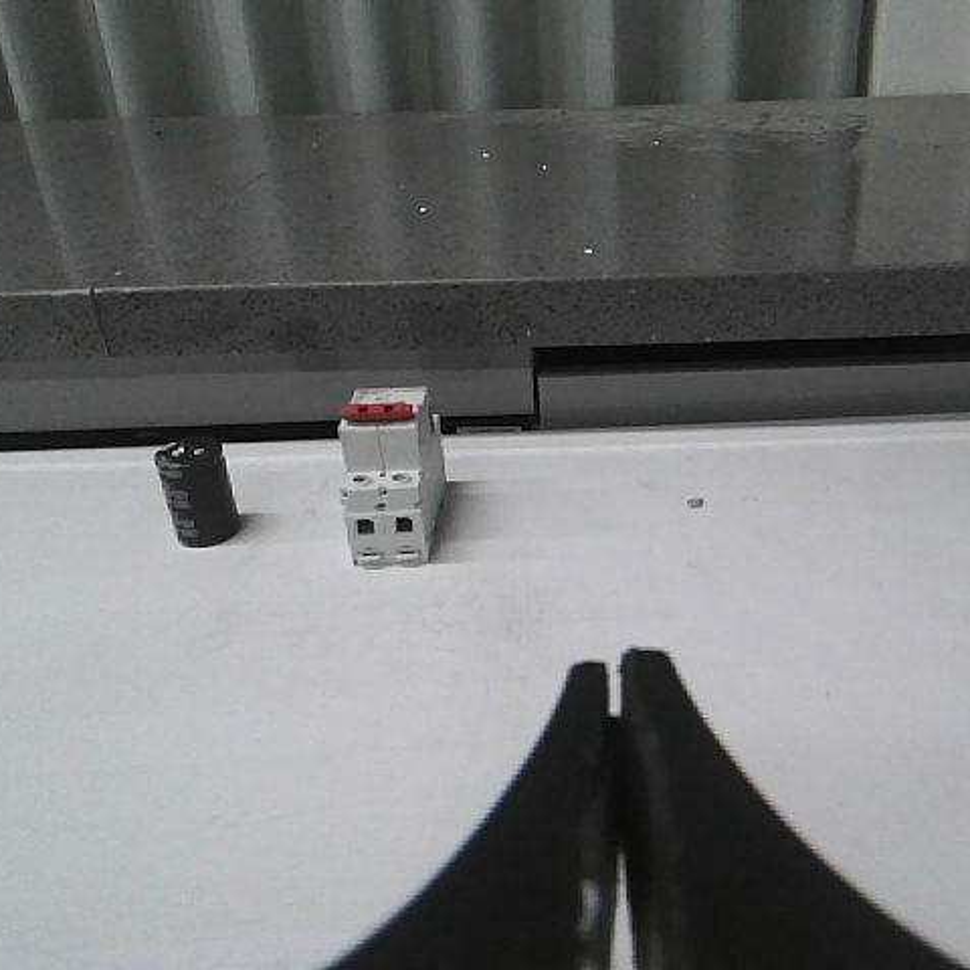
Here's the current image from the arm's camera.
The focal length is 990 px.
Operator: What does the short black cylinder @ (201,492) measure lengthwise?
Robot: 5.3 cm
